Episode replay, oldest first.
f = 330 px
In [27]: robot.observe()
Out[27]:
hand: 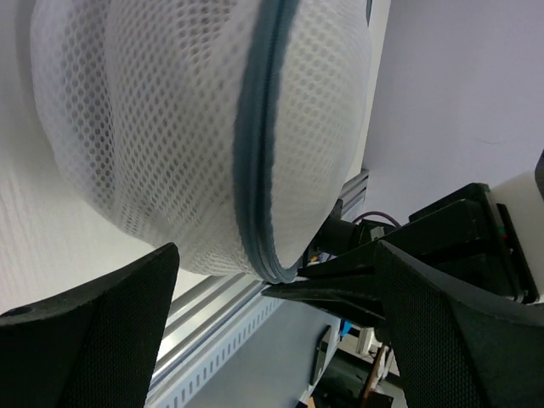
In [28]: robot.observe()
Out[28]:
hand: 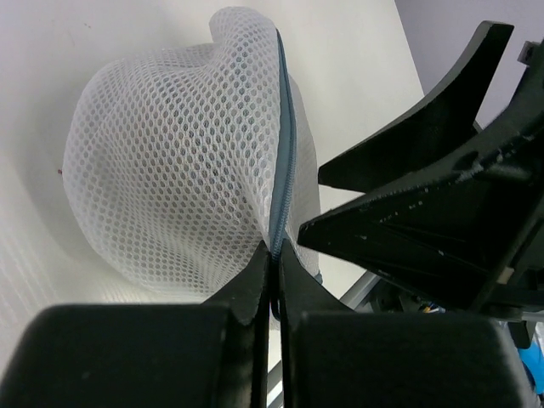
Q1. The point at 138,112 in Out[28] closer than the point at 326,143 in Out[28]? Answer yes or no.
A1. Yes.

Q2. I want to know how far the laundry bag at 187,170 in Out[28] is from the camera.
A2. 140 mm.

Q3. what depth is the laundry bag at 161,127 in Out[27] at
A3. 117 mm.

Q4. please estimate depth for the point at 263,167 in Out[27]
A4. 116 mm.

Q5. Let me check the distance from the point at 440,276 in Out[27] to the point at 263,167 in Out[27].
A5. 67 mm.

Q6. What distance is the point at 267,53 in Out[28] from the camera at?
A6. 144 mm.

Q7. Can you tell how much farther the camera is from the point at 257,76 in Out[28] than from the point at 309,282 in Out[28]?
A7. 41 mm.

